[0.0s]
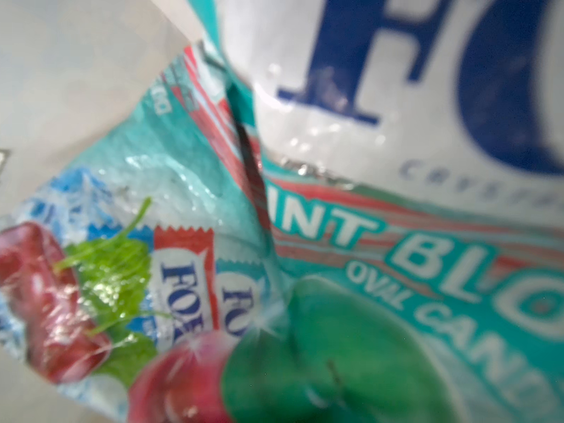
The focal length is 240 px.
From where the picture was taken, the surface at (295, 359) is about 9.8 cm away.
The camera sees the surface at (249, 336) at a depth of 12.5 cm.
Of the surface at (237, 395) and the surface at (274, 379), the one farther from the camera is the surface at (237, 395).
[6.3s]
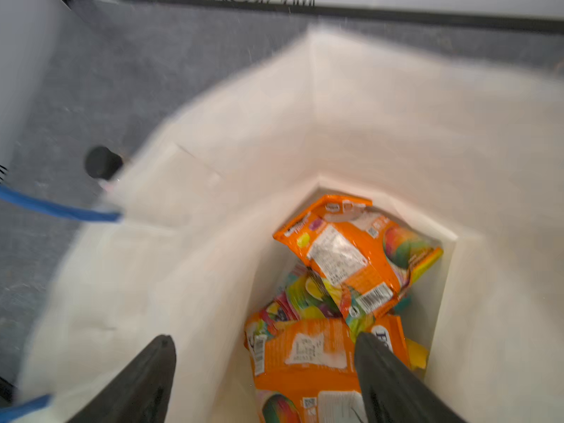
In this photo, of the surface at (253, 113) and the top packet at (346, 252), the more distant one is the top packet at (346, 252).
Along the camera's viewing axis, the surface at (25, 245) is 40.7 cm out.
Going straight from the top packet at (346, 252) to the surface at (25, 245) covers 57.0 cm.
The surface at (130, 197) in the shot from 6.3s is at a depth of 9.7 cm.
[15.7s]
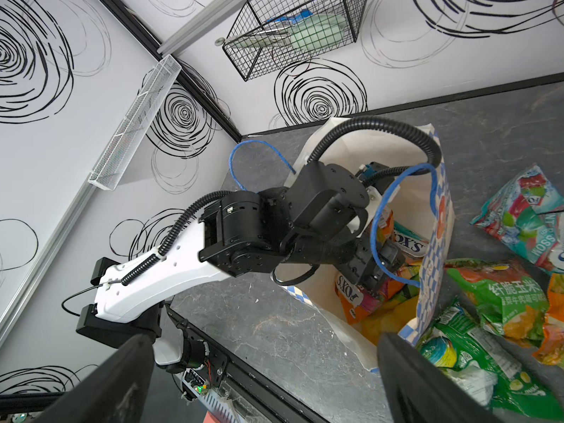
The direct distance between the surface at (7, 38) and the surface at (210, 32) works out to 49.4 cm.
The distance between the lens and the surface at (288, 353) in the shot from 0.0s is 10.0 cm.
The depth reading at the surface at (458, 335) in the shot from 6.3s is 21.1 cm.
